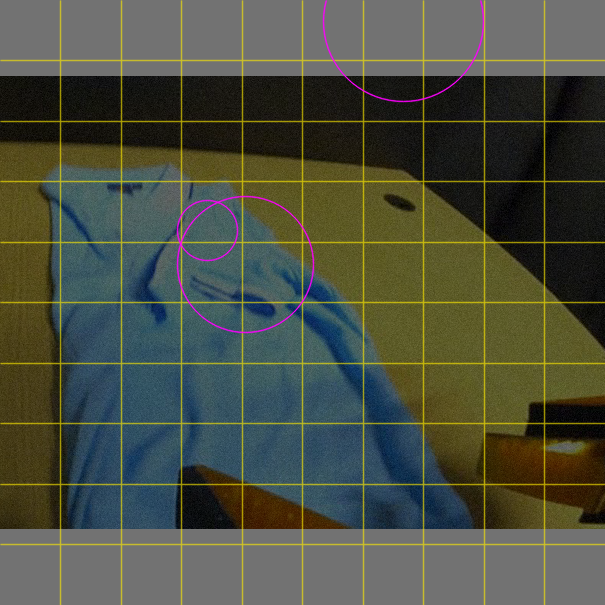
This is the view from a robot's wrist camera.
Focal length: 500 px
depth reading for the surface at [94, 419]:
0.25 m
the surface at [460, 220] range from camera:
0.76 m
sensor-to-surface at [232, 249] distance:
0.44 m
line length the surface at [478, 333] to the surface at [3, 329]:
0.45 m
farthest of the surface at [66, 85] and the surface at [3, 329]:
The surface at [66, 85]
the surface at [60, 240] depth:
0.38 m
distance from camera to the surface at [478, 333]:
0.50 m
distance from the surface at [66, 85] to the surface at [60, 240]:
0.26 m
